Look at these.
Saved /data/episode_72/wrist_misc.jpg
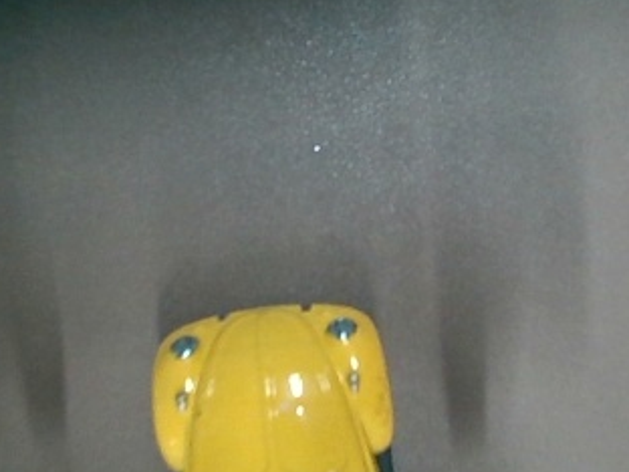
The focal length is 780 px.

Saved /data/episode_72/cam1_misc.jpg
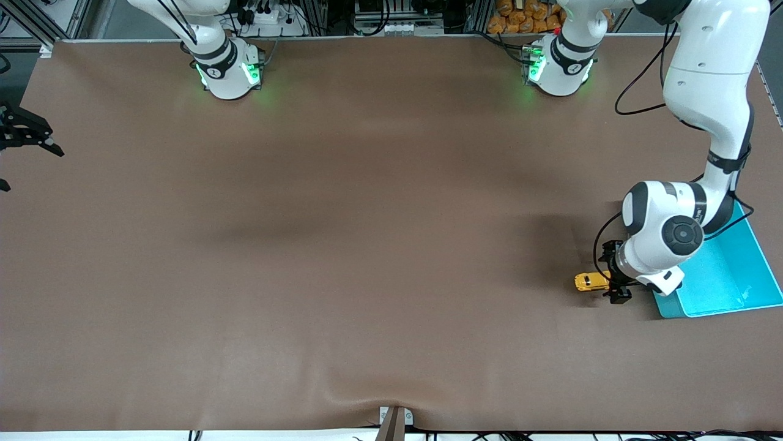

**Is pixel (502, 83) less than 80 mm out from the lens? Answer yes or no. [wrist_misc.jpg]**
no

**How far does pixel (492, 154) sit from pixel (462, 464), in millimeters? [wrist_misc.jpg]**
approximately 69 mm

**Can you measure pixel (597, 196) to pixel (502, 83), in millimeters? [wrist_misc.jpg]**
approximately 32 mm

